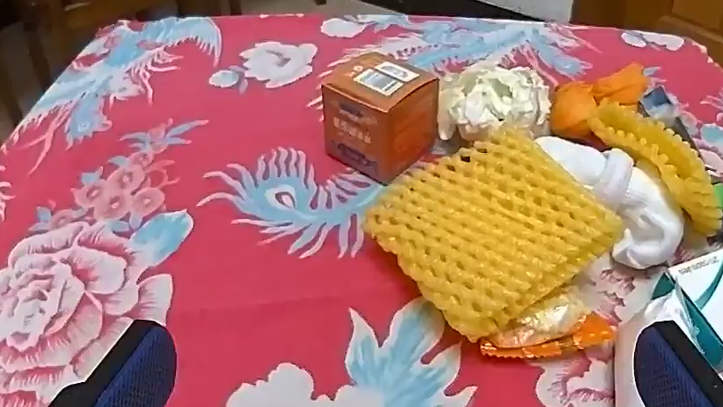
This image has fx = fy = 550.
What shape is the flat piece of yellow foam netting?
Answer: Roughly rectangular
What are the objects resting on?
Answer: They are on a table covered with a pinkish-red cloth with a floral and feather pattern.
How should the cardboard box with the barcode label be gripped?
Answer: Gently, by two opposite sides
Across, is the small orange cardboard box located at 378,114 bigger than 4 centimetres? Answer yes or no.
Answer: Yes.
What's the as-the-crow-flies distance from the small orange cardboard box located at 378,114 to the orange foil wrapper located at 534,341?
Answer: Around 12.7 centimetres.
